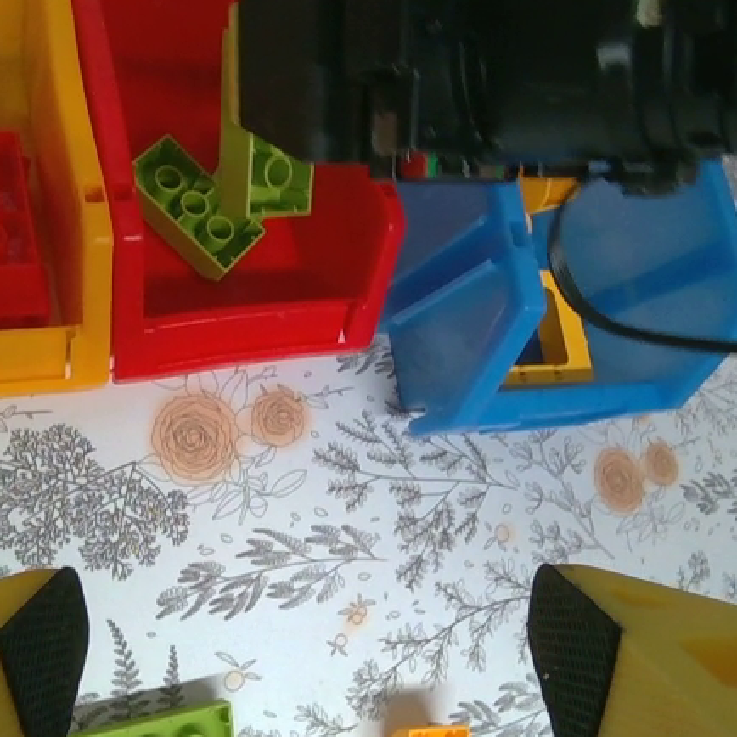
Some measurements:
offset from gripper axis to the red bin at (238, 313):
left: 2.5 cm and down: 3.1 cm
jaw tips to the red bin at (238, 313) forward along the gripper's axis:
18.3 cm
